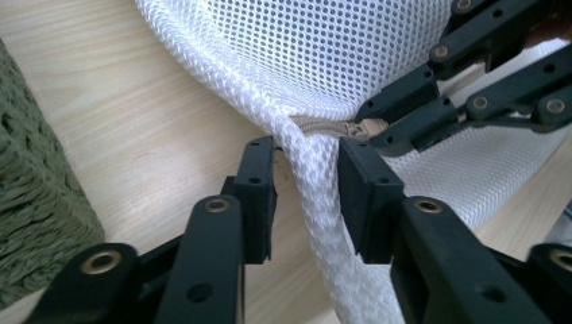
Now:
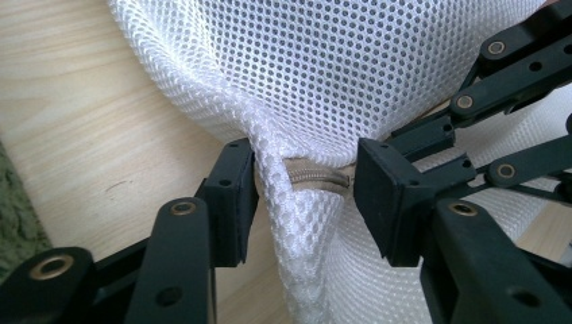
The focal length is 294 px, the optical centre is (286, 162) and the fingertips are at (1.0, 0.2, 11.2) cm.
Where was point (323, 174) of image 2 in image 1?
[323, 123]
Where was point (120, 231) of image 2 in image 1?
[146, 193]
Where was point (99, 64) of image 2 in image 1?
[124, 60]
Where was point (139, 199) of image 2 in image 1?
[161, 167]
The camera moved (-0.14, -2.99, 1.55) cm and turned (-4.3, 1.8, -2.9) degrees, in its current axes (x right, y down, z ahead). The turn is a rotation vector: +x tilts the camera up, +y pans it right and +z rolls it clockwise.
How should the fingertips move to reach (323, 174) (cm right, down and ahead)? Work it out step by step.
Match in image 1: (323, 123)
Lens distortion: small
Without the rotation = (323, 123) rotated by (4.3, -1.8, 2.9) degrees = (317, 102)
Shift in y = 102 - 174 = -72 px
Pixels from centre = 102 - 162 = -60 px
Depth = (focal length * move down - pixels from centre * move ahead) / shift = (294 * (-2.99) - (-60) * 1.55) / (-72) = (-879.06 - (-93)) / (-72) = -786.06 / (-72) = 10.9 cm
Right of the camera = (x - centre x) * depth / focal length = (323 - 286) * 10.9 / 294 = 1.4 cm
Down from the camera = (y - centre y) * depth / focal length = (174 - 162) * 10.9 / 294 = 0.4 cm
From the fingertips = (right, down, depth) - fingertips = (1.4, 0.4, 10.9) - (1.0, 0.2, 11.2) = (0.4, 0.2, -0.3) cm
Between the fingers? yes
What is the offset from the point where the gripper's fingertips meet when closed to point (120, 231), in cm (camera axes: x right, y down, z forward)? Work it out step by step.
Match in image 1: (146, 193)
Lens distortion: small
Without the rotation = (146, 193) rotated by (4.3, -1.8, 2.9) degrees = (134, 164)
Shift in y = 164 - 231 = -67 px
Pixels from centre = 164 - 162 = 2 px
Depth = (focal length * move down - pixels from centre * move ahead) / shift = (294 * (-2.99) - 2 * 1.55) / (-67) = (-879.06 - 3.1) / (-67) = -882.16 / (-67) = 13.2 cm
Right of the camera = (x - centre x) * depth / focal length = (120 - 286) * 13.2 / 294 = -7.5 cm
Down from the camera = (y - centre y) * depth / focal length = (231 - 162) * 13.2 / 294 = 3.1 cm
From the fingertips = (right, down, depth) - fingertips = (-7.5, 3.1, 13.2) - (1.0, 0.2, 11.2) = (-8.5, 2.9, 2.0) cm
Between the fingers? no
